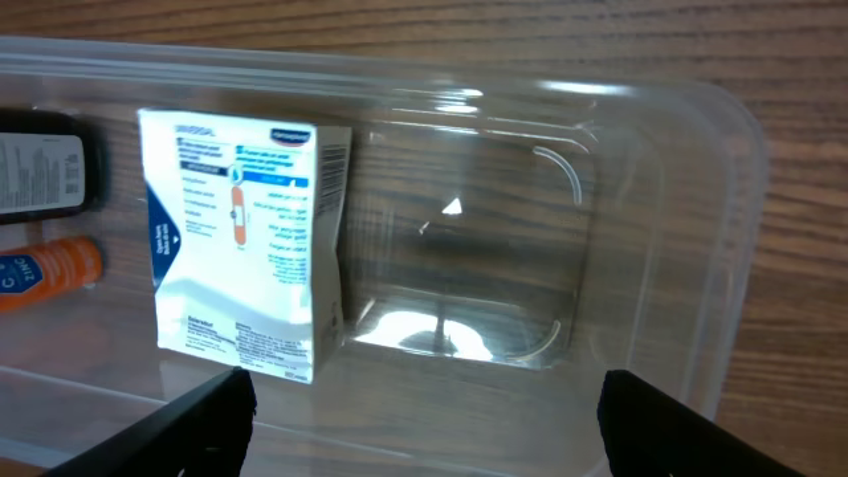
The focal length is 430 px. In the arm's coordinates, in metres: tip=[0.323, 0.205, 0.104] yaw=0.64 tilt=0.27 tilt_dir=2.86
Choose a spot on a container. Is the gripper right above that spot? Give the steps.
Container: pixel (554, 198)
Going straight down, the gripper lands at: (460, 261)
Offset right in the picture ≈ 0.040 m
Offset up in the picture ≈ 0.031 m
Picture right, in the arm's axes = (cos(yaw), sin(yaw)) = (cos(0.64), sin(0.64)) = (0.802, 0.597)
Picture up, in the arm's axes = (-sin(yaw), cos(yaw)) = (-0.597, 0.802)
Move = offset right * picture right + offset up * picture up = 0.040 * (0.802, 0.597) + 0.031 * (-0.597, 0.802) = (0.014, 0.049) m
New position = tip + move = (0.323, 0.205) + (0.014, 0.049) = (0.337, 0.254) m
Distance to move = sqrt(0.014^2 + 0.049^2) = 0.051 m
Lined up (within 0.02 m)? 0.051 >= 0.02, so no
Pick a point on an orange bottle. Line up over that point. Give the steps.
Orange bottle: pixel (45, 269)
Going straight down, the gripper lands at: (460, 261)
Offset right in the picture ≈ -0.203 m
Offset up in the picture ≈ -0.008 m
Picture right, in the arm's axes = (cos(yaw), sin(yaw)) = (cos(0.64), sin(0.64)) = (0.802, 0.597)
Picture up, in the arm's axes = (-sin(yaw), cos(yaw)) = (-0.597, 0.802)
Move = offset right * picture right + offset up * picture up = -0.203 * (0.802, 0.597) + (-0.008) * (-0.597, 0.802) = (-0.158, -0.128) m
New position = tip + move = (0.323, 0.205) + (-0.158, -0.128) = (0.165, 0.077) m
Distance to move = sqrt((-0.158)^2 + (-0.128)^2) = 0.203 m
Lined up before moving (within 0.02 m)? 0.203 >= 0.02, so no
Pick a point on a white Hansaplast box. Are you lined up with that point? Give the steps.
White Hansaplast box: pixel (245, 176)
Going straight down, the gripper lands at: (460, 261)
Offset right in the picture ≈ -0.080 m
Offset up in the picture ≈ 0.041 m
Picture right, in the arm's axes = (cos(yaw), sin(yaw)) = (cos(0.64), sin(0.64)) = (0.802, 0.597)
Picture up, in the arm's axes = (-sin(yaw), cos(yaw)) = (-0.597, 0.802)
Move = offset right * picture right + offset up * picture up = -0.080 * (0.802, 0.597) + 0.041 * (-0.597, 0.802) = (-0.089, -0.015) m
New position = tip + move = (0.323, 0.205) + (-0.089, -0.015) = (0.234, 0.190) m
Distance to move = sqrt((-0.089)^2 + (-0.015)^2) = 0.090 m
Lined up (within 0.02 m)? 0.090 >= 0.02, so no
